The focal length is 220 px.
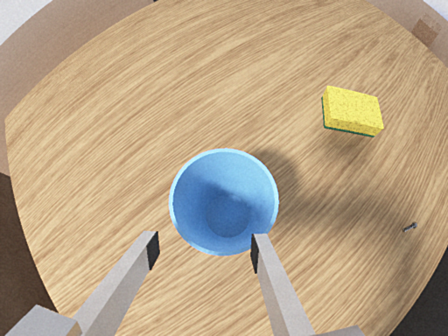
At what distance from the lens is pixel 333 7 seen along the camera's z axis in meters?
0.430

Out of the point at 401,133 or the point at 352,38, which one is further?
the point at 352,38

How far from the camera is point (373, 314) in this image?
215mm

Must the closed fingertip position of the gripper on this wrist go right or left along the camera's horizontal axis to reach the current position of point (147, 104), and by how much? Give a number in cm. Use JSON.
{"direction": "left", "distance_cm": 11.4}

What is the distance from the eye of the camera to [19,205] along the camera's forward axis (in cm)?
29.5

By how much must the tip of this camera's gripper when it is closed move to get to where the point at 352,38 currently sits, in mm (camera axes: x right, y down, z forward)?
(303, -342, 245)

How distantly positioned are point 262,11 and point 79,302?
0.665m

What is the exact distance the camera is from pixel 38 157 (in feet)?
1.071

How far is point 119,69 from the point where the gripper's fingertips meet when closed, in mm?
395

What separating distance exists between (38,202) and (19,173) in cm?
10.4

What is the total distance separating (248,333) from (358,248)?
18.2cm

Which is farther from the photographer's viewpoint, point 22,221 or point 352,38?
point 352,38

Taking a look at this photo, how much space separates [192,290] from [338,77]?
41.6 cm

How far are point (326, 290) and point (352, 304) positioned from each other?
0.171ft

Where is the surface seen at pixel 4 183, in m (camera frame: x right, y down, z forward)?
(-0.706, 0.049, 0.460)

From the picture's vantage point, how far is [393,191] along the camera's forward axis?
272 millimetres

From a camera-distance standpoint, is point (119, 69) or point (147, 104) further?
point (119, 69)

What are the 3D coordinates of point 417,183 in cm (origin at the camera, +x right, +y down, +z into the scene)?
(32.5, 2.6, 27.2)

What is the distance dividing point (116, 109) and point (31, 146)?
0.725 feet

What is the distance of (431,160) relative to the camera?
282 mm

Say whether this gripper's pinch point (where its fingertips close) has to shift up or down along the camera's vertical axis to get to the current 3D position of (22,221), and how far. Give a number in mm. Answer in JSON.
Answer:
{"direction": "down", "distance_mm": 51}

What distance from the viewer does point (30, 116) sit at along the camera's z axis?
1.200ft

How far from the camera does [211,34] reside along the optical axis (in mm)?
394

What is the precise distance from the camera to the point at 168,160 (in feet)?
1.006

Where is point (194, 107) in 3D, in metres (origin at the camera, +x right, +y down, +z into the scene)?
(-0.046, -0.095, 0.334)
